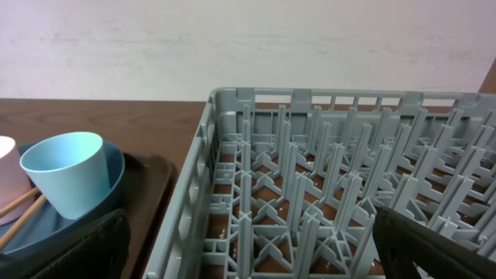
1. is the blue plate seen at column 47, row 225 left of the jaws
yes
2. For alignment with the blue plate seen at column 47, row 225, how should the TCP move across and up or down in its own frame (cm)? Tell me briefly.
Move 22.9 cm left and 13.9 cm down.
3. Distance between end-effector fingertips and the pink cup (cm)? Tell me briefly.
The pink cup lies roughly 31.2 cm from the fingertips.
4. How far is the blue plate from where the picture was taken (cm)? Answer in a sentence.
From the lens, the blue plate is about 28.7 cm away.
